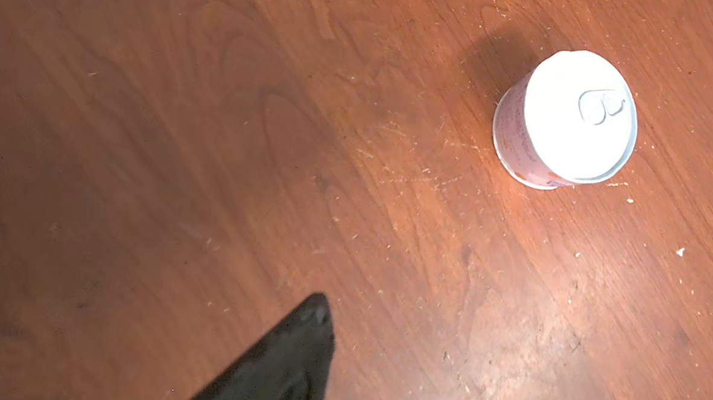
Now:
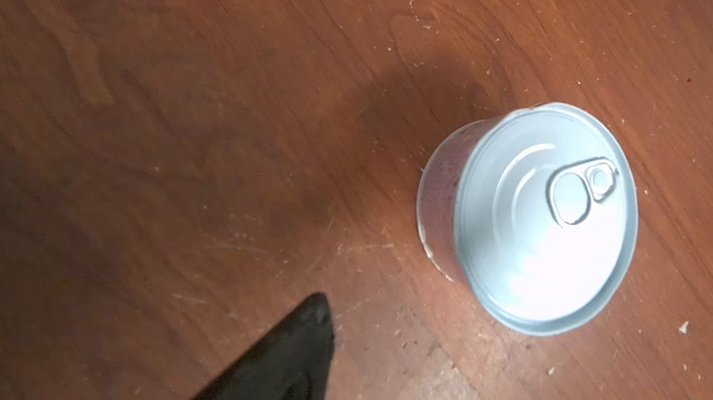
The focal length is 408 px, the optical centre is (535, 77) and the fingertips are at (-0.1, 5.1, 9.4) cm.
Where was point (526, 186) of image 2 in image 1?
[565, 97]
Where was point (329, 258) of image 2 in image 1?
[440, 147]
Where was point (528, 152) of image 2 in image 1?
[567, 77]
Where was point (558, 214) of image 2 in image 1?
[585, 117]
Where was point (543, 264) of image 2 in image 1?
[575, 143]
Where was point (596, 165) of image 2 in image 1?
[610, 94]
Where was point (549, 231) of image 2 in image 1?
[579, 125]
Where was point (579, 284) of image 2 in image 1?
[596, 160]
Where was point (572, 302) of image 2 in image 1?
[592, 169]
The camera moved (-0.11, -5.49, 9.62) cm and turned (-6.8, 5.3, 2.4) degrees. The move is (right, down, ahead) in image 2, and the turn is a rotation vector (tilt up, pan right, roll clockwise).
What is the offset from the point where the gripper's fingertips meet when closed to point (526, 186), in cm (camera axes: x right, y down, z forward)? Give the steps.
Match in image 1: (565, 97)
Lens distortion: small
With the camera's turn undone = (565, 97) rotated by (6.8, -5.3, -2.4) degrees = (527, 48)
Disparity in y = 48 − 186 = -138 px
Pixels from centre = 48 − 77 = -29 px
Depth = (focal length × move down − pixels from centre × move ahead) / disparity = (408 × (-5.49) − (-29) × 9.62) / (-138) = (-2239.92 − (-278.98)) / (-138) = -1960.94 / (-138) = 14.2 cm
Right of the camera ≈ -0.3 cm
Down from the camera ≈ 3.6 cm
Offset = (right, down, depth) − fingertips = (-0.3, 3.6, 14.2) − (-0.1, 5.1, 9.4) = (-0.2, -1.5, 4.8) cm
Is that point where the fingertips would close? no
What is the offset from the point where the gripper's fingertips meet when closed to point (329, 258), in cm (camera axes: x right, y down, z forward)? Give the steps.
Match in image 1: (440, 147)
Lens distortion: small
With the camera's turn undone = (440, 147) rotated by (6.8, -5.3, -2.4) degrees = (403, 104)
Disparity in y = 104 − 258 = -154 px
Pixels from centre = 104 − 77 = 27 px
Depth = (focal length × move down − pixels from centre × move ahead) / disparity = (408 × (-5.49) − 27 × 9.62) / (-154) = (-2239.92 − 259.74) / (-154) = -2499.66 / (-154) = 16.2 cm
Right of the camera ≈ -8.2 cm
Down from the camera ≈ 6.7 cm
Offset = (right, down, depth) − fingertips = (-8.2, 6.7, 16.2) − (-0.1, 5.1, 9.4) = (-8.1, 1.6, 6.8) cm
Is that point where the fingertips would close? no
